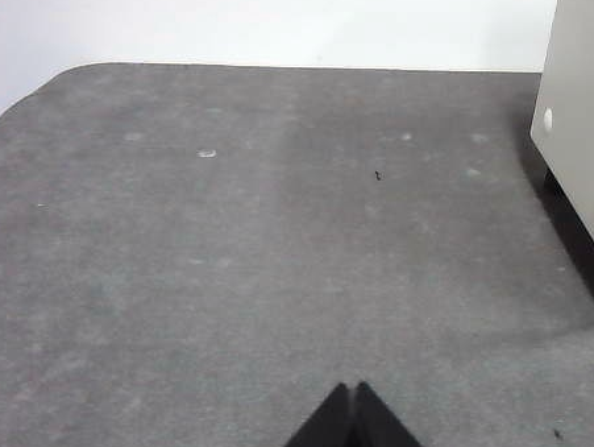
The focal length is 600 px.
Q: Quick one: depth of the spot at x=48, y=178?
(A) 47.7 centimeters
(B) 71.9 centimeters
A: A
Q: Is the spot at x=307, y=404 at less than 20 centimeters from the camera?
(A) No
(B) Yes
A: A
Q: Q: distance between the spot at x=48, y=178 and the spot at x=307, y=404?
(A) 15.2 centimeters
(B) 30.5 centimeters
(C) 61.4 centimeters
A: B
Q: If I drew a straight line from the spot at x=133, y=267 to the spot at x=88, y=91, how long would it be?
(A) 34.5 centimeters
(B) 51.1 centimeters
A: A
Q: Roughly how far is the spot at x=387, y=137 from the spot at x=7, y=190 in the actual scene?
(A) 7.7 centimeters
(B) 30.4 centimeters
(C) 60.5 centimeters
(D) 15.3 centimeters
A: B
Q: How far is the spot at x=387, y=137 from where the picture was taken?
(A) 92.5 centimeters
(B) 53.4 centimeters
A: B
